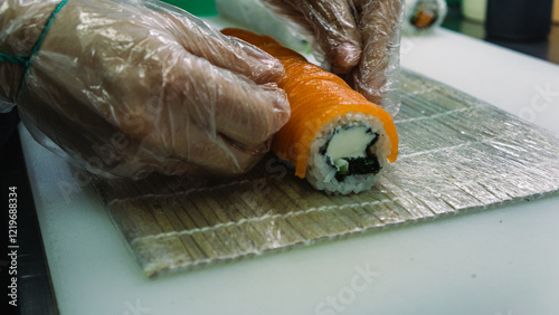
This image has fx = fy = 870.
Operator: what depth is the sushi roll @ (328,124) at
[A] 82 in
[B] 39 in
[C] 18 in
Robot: C
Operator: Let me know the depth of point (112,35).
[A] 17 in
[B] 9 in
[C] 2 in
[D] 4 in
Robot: A
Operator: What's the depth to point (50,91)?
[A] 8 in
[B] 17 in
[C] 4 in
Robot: B
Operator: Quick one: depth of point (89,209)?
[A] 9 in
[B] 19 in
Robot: B
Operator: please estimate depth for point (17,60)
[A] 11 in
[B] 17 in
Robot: B
